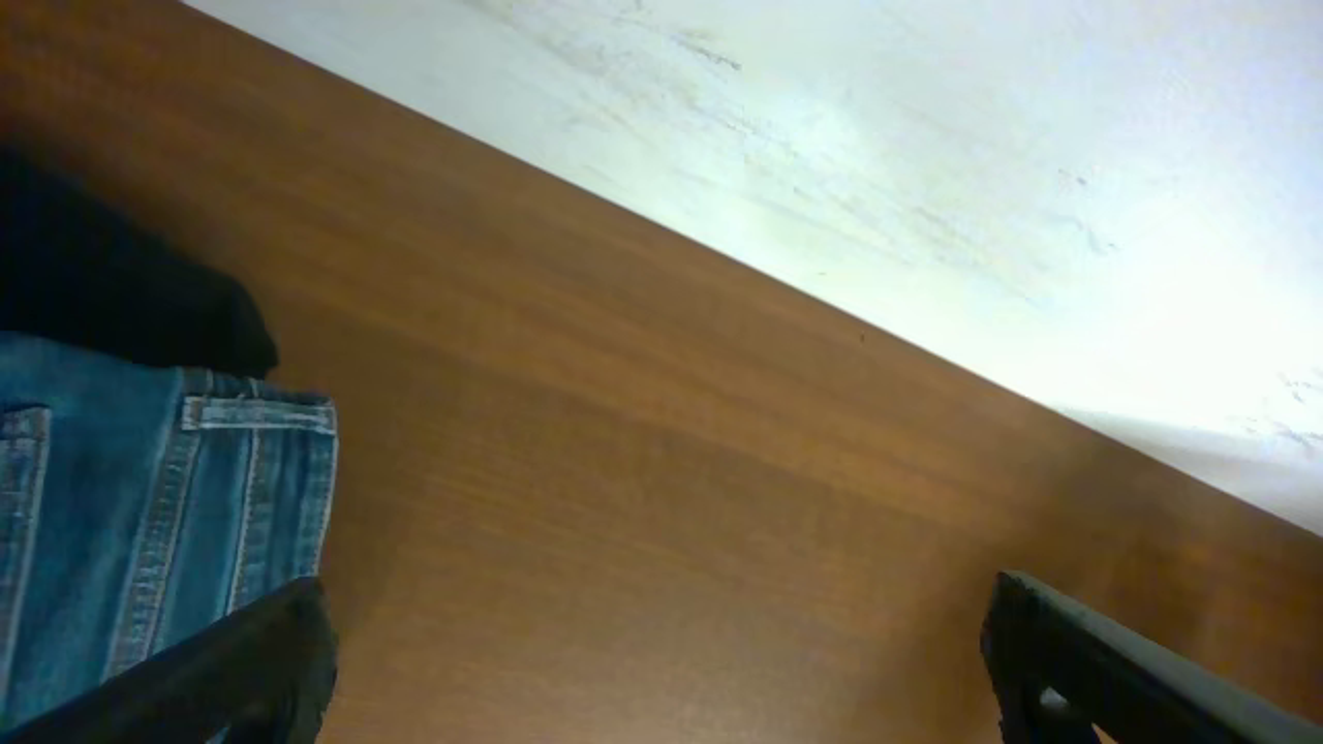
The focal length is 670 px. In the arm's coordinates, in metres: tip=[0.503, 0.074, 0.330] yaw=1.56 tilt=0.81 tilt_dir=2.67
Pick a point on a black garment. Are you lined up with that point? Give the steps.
Black garment: pixel (104, 292)
Spot straight below the gripper: (414, 556)
Offset right in the picture ≈ -0.156 m
Offset up in the picture ≈ 0.120 m
Picture right, in the arm's axes = (cos(yaw), sin(yaw)) = (cos(1.56), sin(1.56)) = (0.011, 1.000)
Picture up, in the arm's axes = (-sin(yaw), cos(yaw)) = (-1.000, 0.011)
Move = offset right · picture right + offset up · picture up = -0.156 · (0.011, 1.000) + 0.120 · (-1.000, 0.011) = (-0.122, -0.155) m
New position = tip + move = (0.503, 0.074) + (-0.122, -0.155) = (0.381, -0.081) m
Length of the move = √((-0.122)² + (-0.155)²) = 0.197 m
Lined up (within 0.02 m)? 0.197 ≥ 0.02, so no
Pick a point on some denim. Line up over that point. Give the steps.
Denim: pixel (168, 463)
Spot straight below the gripper: (414, 556)
Offset right in the picture ≈ -0.106 m
Offset up in the picture ≈ 0.037 m
Picture right, in the arm's axes = (cos(yaw), sin(yaw)) = (cos(1.56), sin(1.56)) = (0.011, 1.000)
Picture up, in the arm's axes = (-sin(yaw), cos(yaw)) = (-1.000, 0.011)
Move = offset right · picture right + offset up · picture up = -0.106 · (0.011, 1.000) + 0.037 · (-1.000, 0.011) = (-0.038, -0.106) m
New position = tip + move = (0.503, 0.074) + (-0.038, -0.106) = (0.465, -0.032) m
Length of the move = √((-0.038)² + (-0.106)²) = 0.113 m
Already lined up (within 0.02 m)? 0.113 ≥ 0.02, so no
